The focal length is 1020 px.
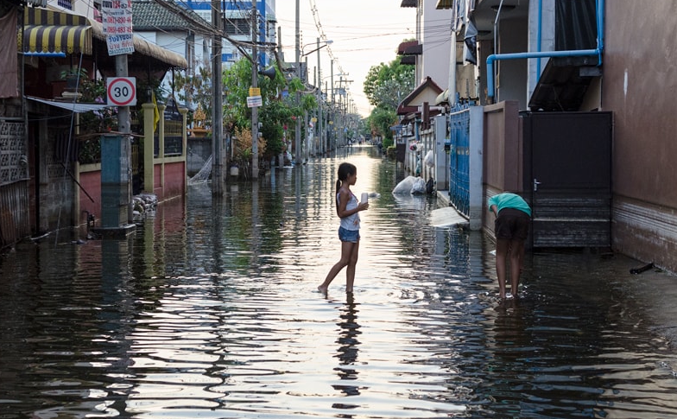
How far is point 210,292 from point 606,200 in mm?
7459

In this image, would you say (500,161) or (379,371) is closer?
(379,371)

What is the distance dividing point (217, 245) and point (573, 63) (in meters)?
7.28

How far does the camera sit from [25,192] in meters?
18.5

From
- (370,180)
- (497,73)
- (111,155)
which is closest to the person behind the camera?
(111,155)

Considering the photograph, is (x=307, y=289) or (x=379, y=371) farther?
(x=307, y=289)

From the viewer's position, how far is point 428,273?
14457 mm

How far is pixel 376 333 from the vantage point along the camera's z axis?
9.82 m

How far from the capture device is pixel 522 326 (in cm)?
1020

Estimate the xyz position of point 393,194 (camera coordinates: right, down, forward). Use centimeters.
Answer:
(187, -50, 3481)

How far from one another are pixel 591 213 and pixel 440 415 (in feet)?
35.3

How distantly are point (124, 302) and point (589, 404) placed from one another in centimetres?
620

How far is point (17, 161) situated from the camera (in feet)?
59.5

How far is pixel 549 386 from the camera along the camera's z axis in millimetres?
7596

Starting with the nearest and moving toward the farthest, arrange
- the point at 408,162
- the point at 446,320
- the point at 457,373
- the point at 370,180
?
the point at 457,373 → the point at 446,320 → the point at 370,180 → the point at 408,162

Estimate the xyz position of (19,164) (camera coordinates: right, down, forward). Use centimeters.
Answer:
(-572, -81, 1827)

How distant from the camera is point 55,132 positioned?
20.8m

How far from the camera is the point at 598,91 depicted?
63.6 feet

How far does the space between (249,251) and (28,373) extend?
930 centimetres

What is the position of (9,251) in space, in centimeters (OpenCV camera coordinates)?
(-542, 70, 1674)

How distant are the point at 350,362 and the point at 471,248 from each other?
973 centimetres

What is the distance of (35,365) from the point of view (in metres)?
8.25

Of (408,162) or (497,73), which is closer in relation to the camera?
(497,73)
